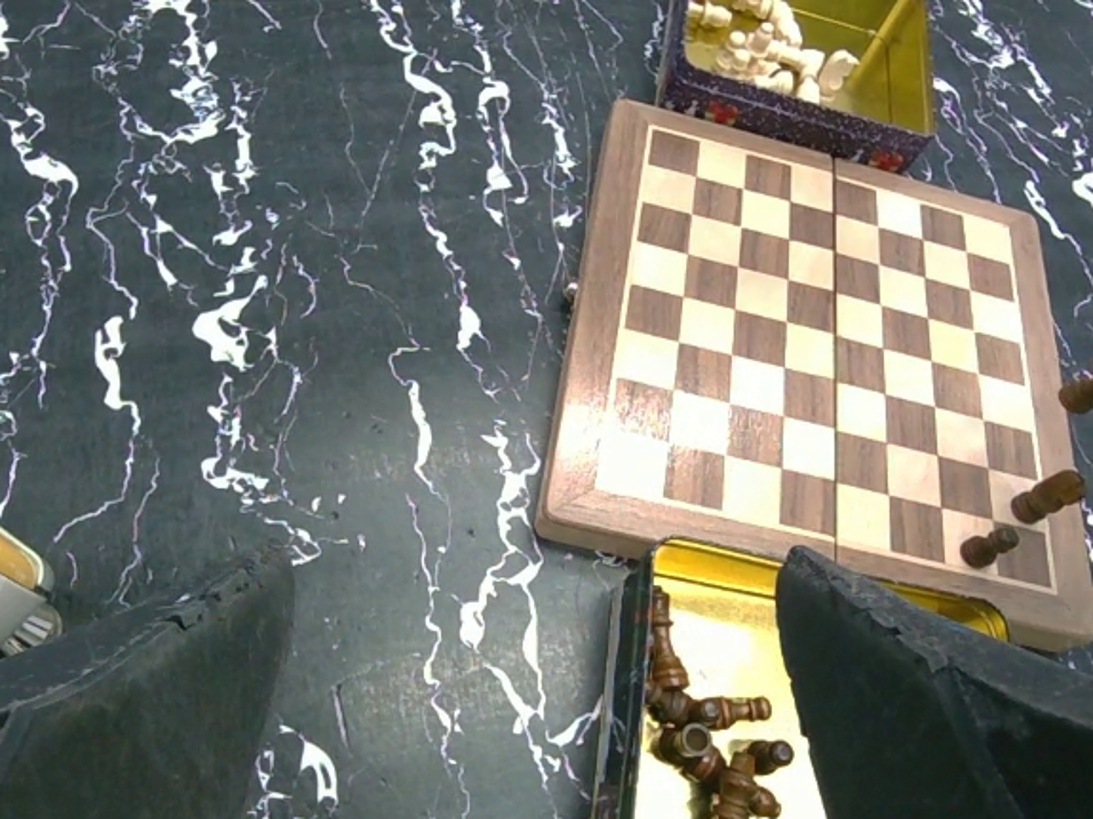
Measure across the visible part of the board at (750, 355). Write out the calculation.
True span ≈ 28.6 cm
Opposite edges: (573, 317), (1067, 425)
Span in pixels = √((1067 − 573)² + (425 − 317)²) = 506 px
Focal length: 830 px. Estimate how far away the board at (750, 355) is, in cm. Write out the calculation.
Depth = focal length × true span / span in pixels = 830 × 28.6 / 506 = 46.9 cm
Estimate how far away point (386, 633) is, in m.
0.364
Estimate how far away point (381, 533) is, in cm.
38.3
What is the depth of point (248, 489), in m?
0.380
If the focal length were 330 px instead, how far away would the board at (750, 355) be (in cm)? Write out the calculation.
Depth = focal length × true span / span in pixels = 330 × 28.6 / 506 = 18.7 cm
